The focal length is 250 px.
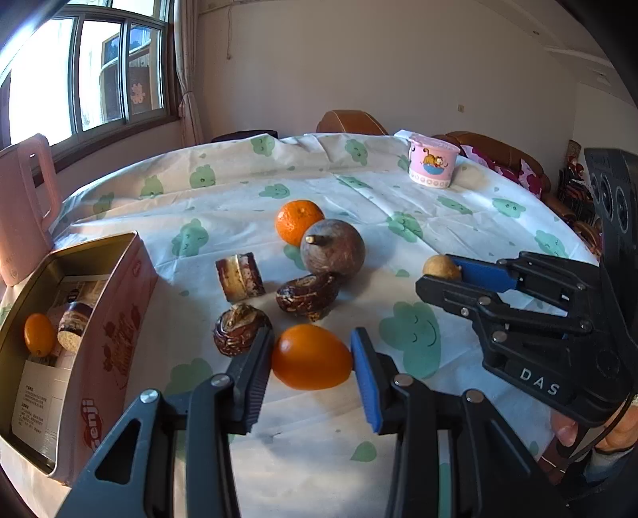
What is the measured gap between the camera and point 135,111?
118.8 centimetres

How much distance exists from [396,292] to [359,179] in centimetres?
26.3

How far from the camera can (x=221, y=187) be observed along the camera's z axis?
0.34 m

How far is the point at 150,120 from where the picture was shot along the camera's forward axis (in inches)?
51.68

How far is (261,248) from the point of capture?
22.7 cm

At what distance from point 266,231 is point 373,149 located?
0.32 metres

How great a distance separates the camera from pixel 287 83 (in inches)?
72.68

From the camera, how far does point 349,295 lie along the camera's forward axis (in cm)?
18.2

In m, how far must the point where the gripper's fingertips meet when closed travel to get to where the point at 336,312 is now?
0.04

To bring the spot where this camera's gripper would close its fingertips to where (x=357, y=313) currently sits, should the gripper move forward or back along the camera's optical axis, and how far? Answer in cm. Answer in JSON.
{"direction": "forward", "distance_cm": 3.8}

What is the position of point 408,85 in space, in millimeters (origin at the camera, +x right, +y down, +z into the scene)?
(990, -1938, 1815)

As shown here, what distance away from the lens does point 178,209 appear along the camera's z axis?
29.6cm

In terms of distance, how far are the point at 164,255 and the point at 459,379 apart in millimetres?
275

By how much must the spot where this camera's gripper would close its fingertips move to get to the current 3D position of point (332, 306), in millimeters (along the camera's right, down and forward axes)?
(15, -11, 44)

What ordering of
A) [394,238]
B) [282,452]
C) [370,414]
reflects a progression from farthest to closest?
1. [394,238]
2. [282,452]
3. [370,414]

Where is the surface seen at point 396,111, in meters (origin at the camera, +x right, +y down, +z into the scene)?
(0.880, -1.680, 2.029)

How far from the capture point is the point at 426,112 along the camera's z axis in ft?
6.57

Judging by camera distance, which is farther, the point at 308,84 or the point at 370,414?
the point at 308,84

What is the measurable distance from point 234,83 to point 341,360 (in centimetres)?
266.9

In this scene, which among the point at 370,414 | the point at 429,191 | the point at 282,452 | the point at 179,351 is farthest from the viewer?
the point at 429,191

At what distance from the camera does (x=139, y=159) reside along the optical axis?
128.3 cm

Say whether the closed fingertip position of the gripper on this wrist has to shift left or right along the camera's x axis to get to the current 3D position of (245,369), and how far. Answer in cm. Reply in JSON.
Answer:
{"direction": "left", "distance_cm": 2.5}

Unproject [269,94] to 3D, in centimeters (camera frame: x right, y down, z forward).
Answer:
(-42.2, -175.6, 190.8)

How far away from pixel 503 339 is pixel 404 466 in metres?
0.07

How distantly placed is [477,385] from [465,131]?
3099 millimetres

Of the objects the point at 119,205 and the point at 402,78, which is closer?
the point at 119,205

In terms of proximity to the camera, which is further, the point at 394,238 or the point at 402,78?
the point at 402,78
